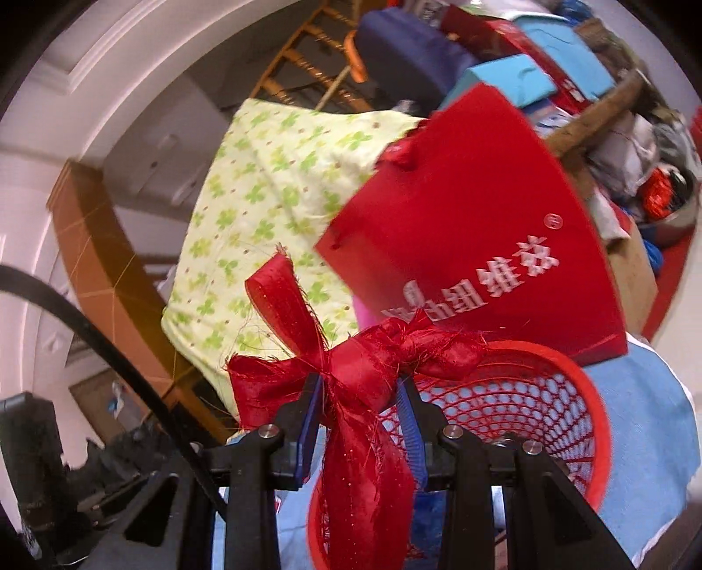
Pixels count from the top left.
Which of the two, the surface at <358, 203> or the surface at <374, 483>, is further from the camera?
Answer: The surface at <358, 203>
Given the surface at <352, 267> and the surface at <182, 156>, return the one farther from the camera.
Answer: The surface at <182, 156>
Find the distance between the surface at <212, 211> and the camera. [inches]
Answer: About 45.3 inches
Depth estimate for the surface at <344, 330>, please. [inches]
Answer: About 41.1 inches
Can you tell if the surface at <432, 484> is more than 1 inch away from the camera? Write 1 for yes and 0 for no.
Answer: 1
